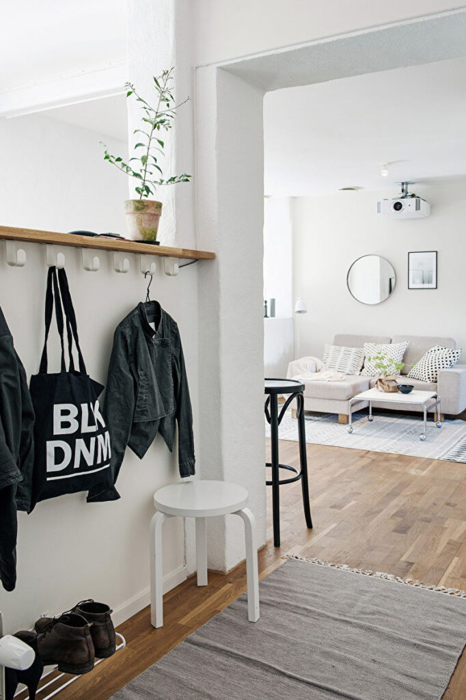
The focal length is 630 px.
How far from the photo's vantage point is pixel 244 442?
9.41 ft

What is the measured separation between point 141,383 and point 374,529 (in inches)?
66.1

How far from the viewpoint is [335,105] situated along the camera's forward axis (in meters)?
4.27

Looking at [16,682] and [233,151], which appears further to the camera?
[233,151]

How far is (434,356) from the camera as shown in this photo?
6582mm

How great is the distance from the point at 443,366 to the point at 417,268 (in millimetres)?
1398

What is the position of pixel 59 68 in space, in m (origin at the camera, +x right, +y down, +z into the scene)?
(-1.02, -1.66, 3.73)

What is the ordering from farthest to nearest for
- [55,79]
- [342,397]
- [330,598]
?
[342,397]
[55,79]
[330,598]

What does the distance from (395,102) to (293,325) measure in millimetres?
4232

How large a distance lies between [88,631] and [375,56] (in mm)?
2292

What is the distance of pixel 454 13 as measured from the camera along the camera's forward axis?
2.13 m

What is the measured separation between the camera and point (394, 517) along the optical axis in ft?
11.4

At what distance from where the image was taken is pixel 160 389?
2420 millimetres

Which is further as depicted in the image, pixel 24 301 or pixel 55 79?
pixel 55 79

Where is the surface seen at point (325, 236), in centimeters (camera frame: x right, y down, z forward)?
(116, -143, 794)

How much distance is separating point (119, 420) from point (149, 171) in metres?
1.03

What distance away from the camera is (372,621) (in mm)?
2324

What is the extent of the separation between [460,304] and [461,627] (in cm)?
533

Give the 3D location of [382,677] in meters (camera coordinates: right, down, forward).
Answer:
(0.47, 1.02, 1.98)

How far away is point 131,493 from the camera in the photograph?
2.37 m

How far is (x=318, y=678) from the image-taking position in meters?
1.97

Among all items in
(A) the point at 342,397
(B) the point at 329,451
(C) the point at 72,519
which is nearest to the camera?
(C) the point at 72,519

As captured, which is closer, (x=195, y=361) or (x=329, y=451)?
(x=195, y=361)
